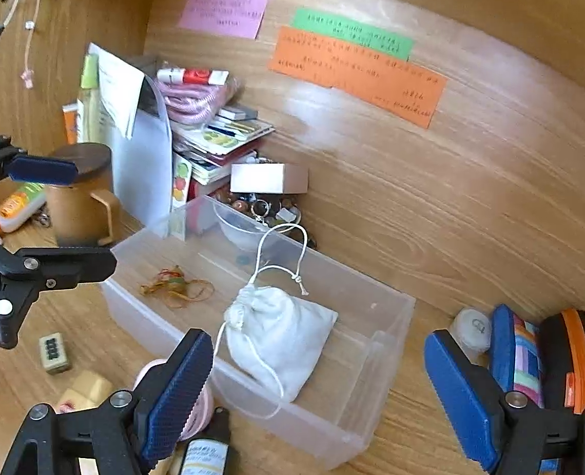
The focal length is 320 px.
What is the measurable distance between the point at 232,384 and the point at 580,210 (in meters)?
0.40

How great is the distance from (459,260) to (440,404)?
179 mm

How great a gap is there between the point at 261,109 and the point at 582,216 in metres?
0.43

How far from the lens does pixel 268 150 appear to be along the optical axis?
41.9 centimetres

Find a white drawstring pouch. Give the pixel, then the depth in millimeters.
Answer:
(278, 332), 267 millimeters

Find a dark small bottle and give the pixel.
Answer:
[206,471]

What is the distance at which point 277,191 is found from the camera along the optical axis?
13.82 inches

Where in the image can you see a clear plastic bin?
(363, 404)

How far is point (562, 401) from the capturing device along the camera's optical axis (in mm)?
190

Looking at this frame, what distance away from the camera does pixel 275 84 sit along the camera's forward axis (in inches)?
14.69

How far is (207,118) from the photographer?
1.128 feet

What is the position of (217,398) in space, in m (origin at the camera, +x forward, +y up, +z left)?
(0.240, -0.135, 0.066)

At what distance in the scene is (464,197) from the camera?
32.5 centimetres

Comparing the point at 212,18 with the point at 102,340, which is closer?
the point at 102,340

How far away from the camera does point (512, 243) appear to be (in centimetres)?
31.3

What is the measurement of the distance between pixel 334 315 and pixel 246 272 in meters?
0.12

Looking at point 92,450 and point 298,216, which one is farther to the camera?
point 298,216

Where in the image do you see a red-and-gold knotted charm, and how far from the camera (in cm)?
(175,285), 31.4 cm

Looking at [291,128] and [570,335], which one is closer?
[570,335]

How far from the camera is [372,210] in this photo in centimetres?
38.8

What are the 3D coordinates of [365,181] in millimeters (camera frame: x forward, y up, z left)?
(377, 69, -88)
